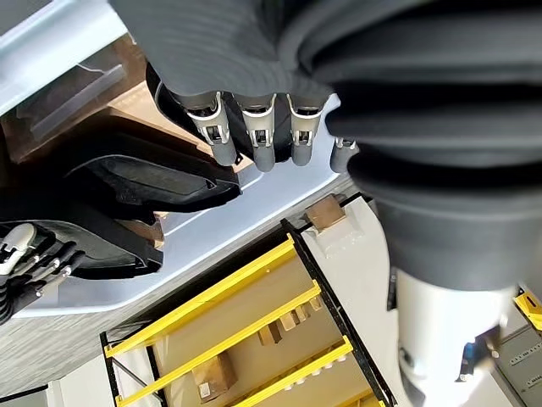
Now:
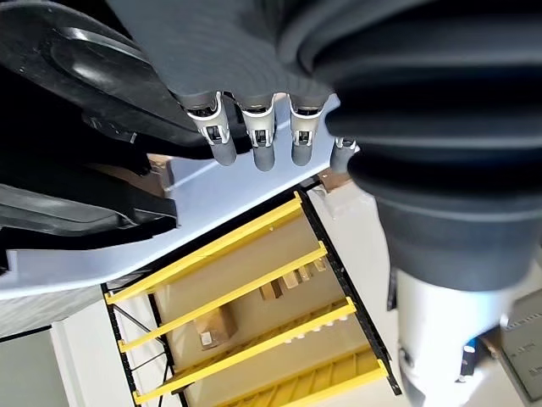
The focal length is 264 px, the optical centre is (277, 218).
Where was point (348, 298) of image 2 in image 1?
[344, 336]
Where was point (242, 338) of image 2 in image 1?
[242, 389]
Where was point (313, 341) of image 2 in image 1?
[314, 387]
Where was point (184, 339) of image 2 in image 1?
[182, 393]
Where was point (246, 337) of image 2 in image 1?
[246, 388]
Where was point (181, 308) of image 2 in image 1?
[180, 359]
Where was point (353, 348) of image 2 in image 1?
[357, 394]
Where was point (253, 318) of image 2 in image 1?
[253, 366]
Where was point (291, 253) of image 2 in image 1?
[288, 294]
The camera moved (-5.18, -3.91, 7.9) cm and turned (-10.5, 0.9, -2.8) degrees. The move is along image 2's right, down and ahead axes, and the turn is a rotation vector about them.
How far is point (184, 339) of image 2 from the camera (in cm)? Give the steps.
In image 1: (182, 393)
Lens distortion: small
Corrected for the turn = (182, 393) rotated by (10.5, -0.9, 2.8) degrees = (180, 327)
Disparity in y = 327 - 339 = -12 px
Pixels from centre = 327 - 218 = 109 px
Depth = (focal length × move down - pixels from centre × move ahead) / disparity = (264 × (-3.91) - 109 × 7.9) / (-12) = (-1032.24 - 861.1) / (-12) = -1893.34 / (-12) = 157.8 cm
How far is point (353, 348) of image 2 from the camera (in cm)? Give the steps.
In image 1: (357, 394)
Lens distortion: small
Corrected for the turn = (357, 394) rotated by (10.5, -0.9, 2.8) degrees = (338, 334)
Disparity in x = 338 - 353 = -15 px
Pixels from centre = 338 - 277 = 61 px
Depth = (focal length × move right - pixels from centre × move ahead) / disparity = (264 × (-5.18) - 61 × 7.9) / (-15) = (-1367.52 - 481.9) / (-15) = -1849.42 / (-15) = 123.3 cm
